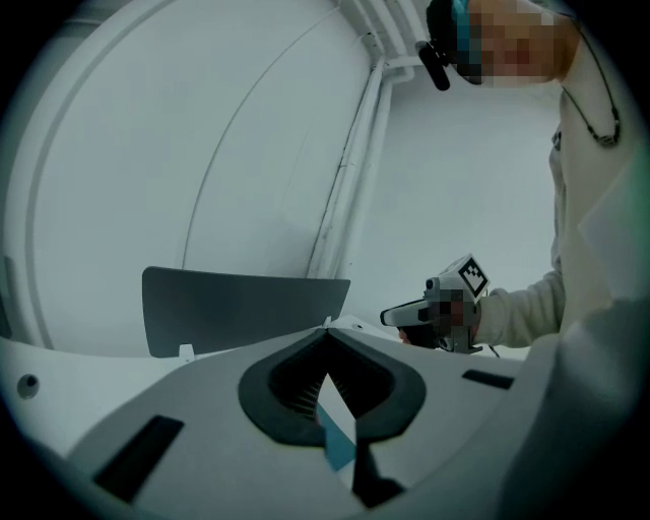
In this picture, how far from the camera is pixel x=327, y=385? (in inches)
15.3 in
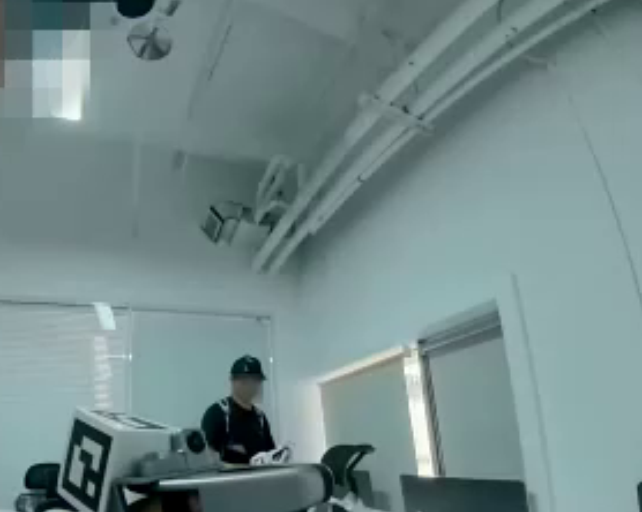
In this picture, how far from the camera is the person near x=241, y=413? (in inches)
68.3 in
